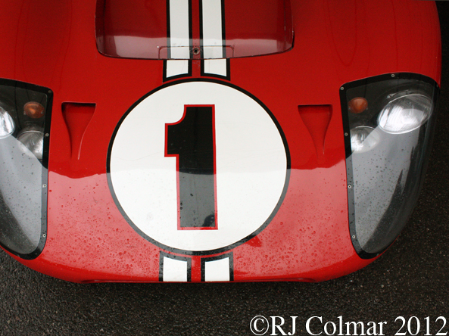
how long is the thing, the clear headlight cover at [386, 154]
A: 0.15 m
B: 0.61 m
C: 0.30 m
D: 1.24 m
B
How far does the racing number 1 extend at its longest?
A: 0.40 m
B: 0.80 m
A
Is the racing number 1 more than 0.1 m wide, edge to edge?
A: Yes
B: No
A
What's the actual width across the clear headlight cover at [386, 154]?
A: 0.50 m
B: 0.95 m
C: 0.27 m
C
Please give distance of the clear headlight cover at [386, 154] from the white circle roundel at [197, 167].
A: 0.62 m
B: 1.34 m
A
